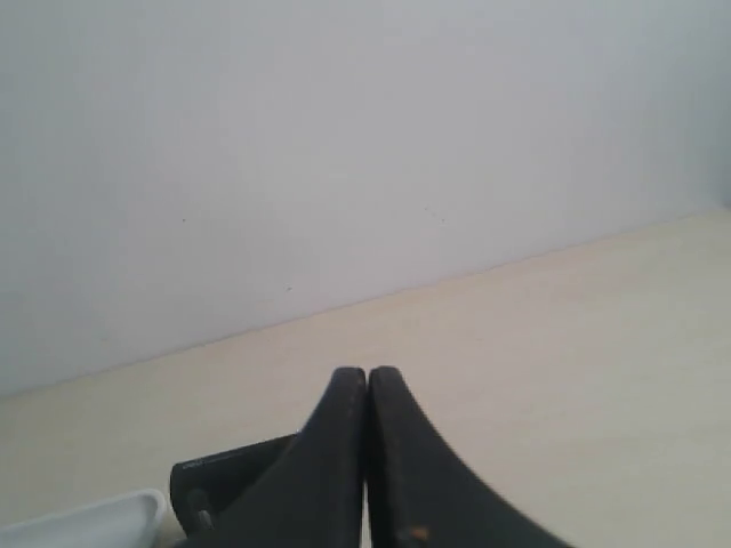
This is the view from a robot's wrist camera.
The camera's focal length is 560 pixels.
I'd like the distance from the camera to point x=592, y=57. Reply in plain English. Answer: Roughly 610 millimeters from the viewpoint.
Guess how far point x=631, y=501 is from the lens. Reply in plain English. Answer: Maybe 351 millimeters.
distance camera point x=99, y=371
Reply in plain English. Answer: It's about 732 millimeters away.
how far is it point x=592, y=57 to point x=722, y=287
Reply in plain English. Answer: Around 269 millimeters.
At what distance from the camera does point x=113, y=506 appear? Reply in plain English. Answer: Roughly 477 millimeters from the viewpoint.
Estimate the distance between the camera and point x=722, y=287. Reply in plain English. Answer: 542 millimeters from the camera.
Which of point x=256, y=459 or point x=700, y=24 is the shorter distance from the camera? Reply in plain English. Answer: Pretty sure it's point x=256, y=459.
Distance from point x=113, y=506 to point x=631, y=501? Reply in plain English. Answer: That's roughly 400 millimeters.
